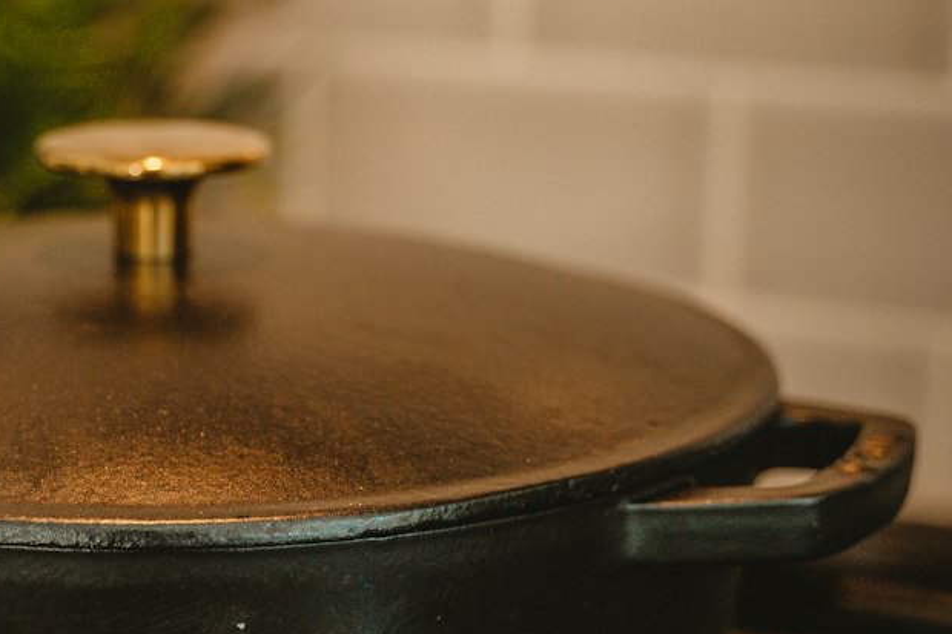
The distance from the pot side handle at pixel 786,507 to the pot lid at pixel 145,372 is 13.6 centimeters.
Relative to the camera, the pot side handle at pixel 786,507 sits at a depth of 65.6 centimeters.
